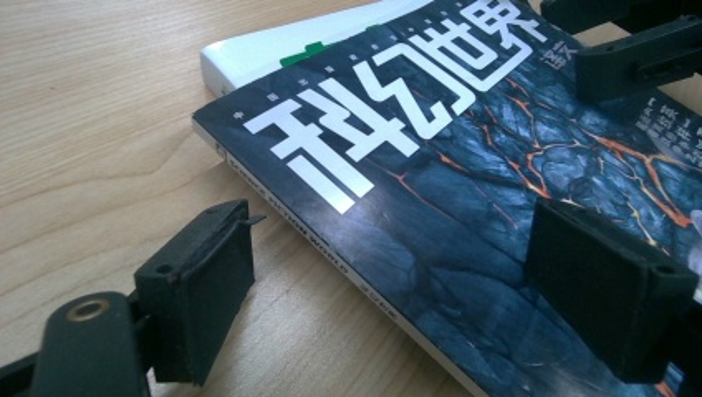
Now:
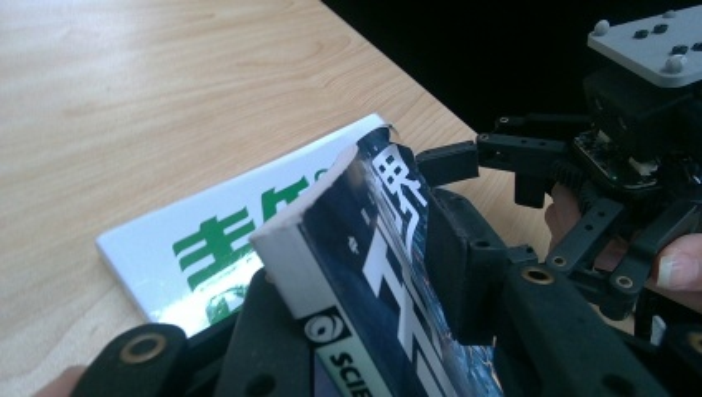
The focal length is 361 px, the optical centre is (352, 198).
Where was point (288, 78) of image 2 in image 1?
out of view
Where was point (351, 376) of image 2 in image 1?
moved
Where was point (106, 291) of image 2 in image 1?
hidden
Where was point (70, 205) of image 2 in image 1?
[171, 42]
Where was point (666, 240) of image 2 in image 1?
out of view
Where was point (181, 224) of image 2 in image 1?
[286, 45]
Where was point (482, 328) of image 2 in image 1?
on the gripper
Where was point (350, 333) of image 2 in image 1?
moved
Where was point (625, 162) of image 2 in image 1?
out of view
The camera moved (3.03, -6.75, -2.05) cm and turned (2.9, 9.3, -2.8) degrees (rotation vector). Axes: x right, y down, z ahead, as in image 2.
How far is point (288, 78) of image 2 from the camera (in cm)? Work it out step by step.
Same point in image 1: out of view, so can't triangulate
Depth ≈ 28.4 cm
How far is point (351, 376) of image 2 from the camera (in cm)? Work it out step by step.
Same point in image 1: it moved, so can't triangulate
Depth ≈ 6.1 cm
